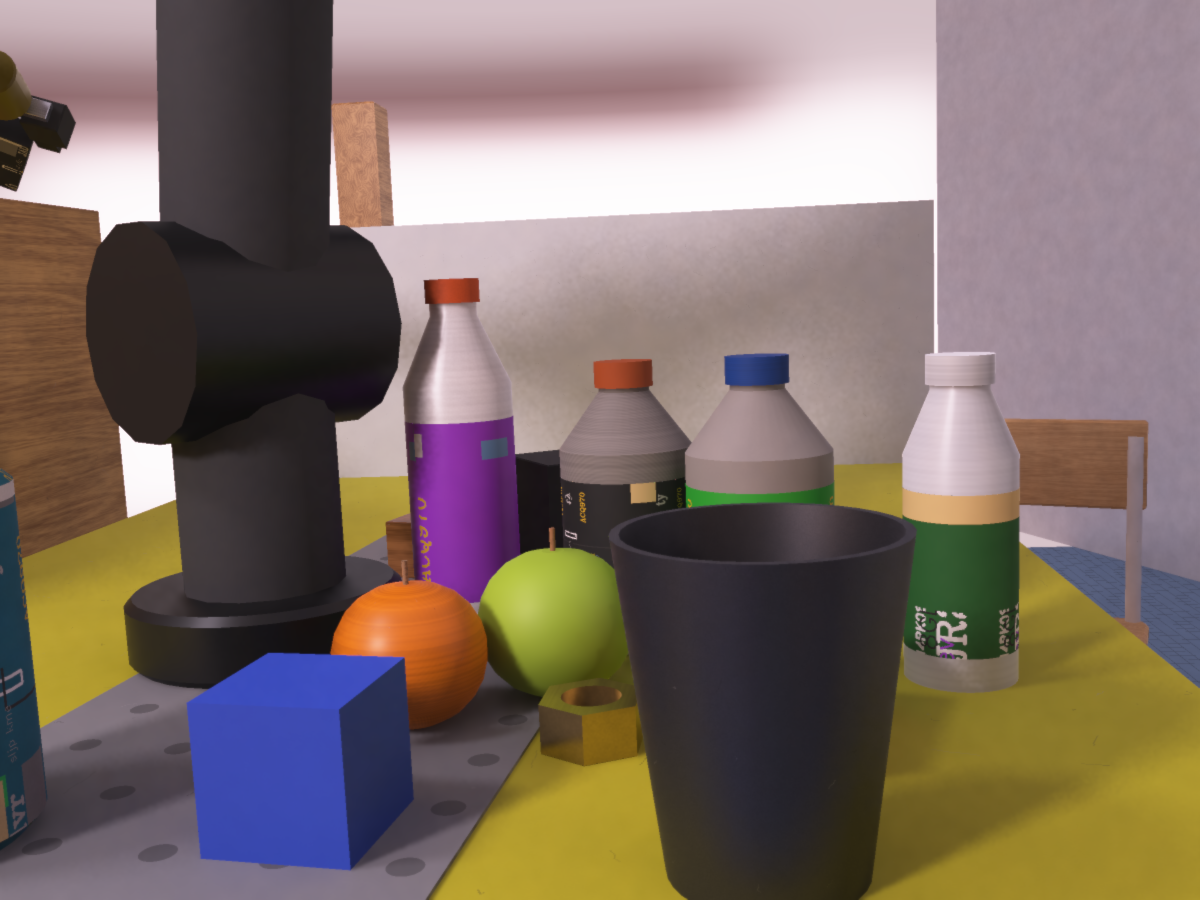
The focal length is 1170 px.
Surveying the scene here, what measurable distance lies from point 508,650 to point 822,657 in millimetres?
212

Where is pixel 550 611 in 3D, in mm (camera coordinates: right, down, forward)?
(-21, 68, 494)

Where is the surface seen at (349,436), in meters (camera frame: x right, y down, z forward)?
(-0.263, -0.014, 1.229)

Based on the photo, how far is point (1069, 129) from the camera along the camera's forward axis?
4.755 metres

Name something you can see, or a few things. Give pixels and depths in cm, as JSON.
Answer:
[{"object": "block", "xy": [301, 759], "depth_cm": 36.9}]

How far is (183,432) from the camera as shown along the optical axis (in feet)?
1.801

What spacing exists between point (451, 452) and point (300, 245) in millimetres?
133

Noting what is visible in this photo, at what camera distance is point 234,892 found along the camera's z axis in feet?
1.180

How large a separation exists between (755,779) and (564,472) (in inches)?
11.28

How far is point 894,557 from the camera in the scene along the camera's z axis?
1.050 ft

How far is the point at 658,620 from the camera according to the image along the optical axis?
0.325m

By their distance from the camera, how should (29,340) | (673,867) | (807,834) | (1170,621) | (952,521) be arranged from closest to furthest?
(807,834), (673,867), (952,521), (29,340), (1170,621)

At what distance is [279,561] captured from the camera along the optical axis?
0.577m

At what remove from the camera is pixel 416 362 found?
0.634m

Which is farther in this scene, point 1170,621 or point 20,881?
point 1170,621

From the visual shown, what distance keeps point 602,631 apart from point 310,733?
0.529ft

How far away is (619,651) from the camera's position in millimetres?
510

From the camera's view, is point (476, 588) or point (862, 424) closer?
point (476, 588)
